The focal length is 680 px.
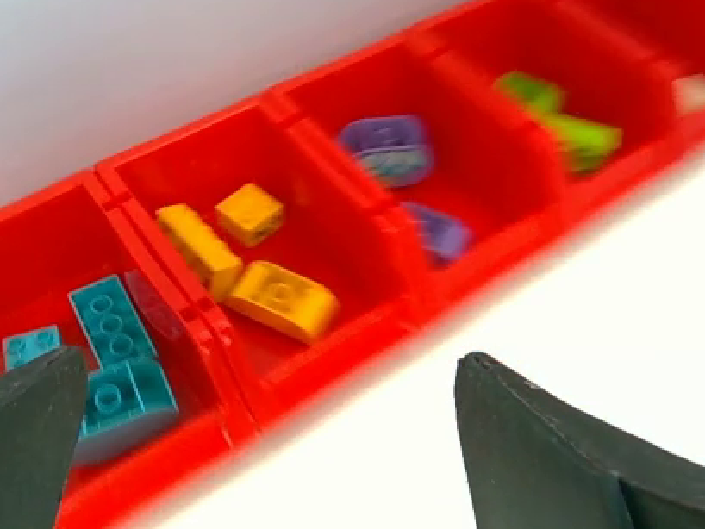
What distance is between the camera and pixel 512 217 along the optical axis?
0.465 m

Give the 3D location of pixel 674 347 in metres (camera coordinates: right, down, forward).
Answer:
(0.199, 0.052, 0.434)

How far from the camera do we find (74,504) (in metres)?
0.298

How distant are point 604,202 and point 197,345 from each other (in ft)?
0.956

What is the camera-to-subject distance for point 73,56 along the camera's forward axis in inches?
14.95

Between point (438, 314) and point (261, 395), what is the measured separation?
120 millimetres

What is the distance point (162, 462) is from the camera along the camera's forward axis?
31.9cm

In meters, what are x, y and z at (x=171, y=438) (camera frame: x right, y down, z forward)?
(-0.089, 0.085, 0.321)

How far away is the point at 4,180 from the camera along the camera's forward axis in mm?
398

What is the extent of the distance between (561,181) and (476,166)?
6.2 cm

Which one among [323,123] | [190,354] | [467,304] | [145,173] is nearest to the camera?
[190,354]

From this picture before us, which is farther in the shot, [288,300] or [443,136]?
[443,136]

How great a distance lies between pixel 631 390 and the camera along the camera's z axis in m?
0.413

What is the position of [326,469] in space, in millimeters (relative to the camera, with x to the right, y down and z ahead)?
(-14, 112, 365)

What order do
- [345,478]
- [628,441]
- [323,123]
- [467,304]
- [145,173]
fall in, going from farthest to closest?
[323,123] → [467,304] → [145,173] → [345,478] → [628,441]

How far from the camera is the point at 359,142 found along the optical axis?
46.9 centimetres

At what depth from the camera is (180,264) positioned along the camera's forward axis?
343mm

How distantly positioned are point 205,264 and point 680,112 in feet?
1.109

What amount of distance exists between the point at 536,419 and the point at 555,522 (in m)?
0.016

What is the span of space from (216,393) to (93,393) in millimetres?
66

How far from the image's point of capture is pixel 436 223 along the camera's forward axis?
449 millimetres
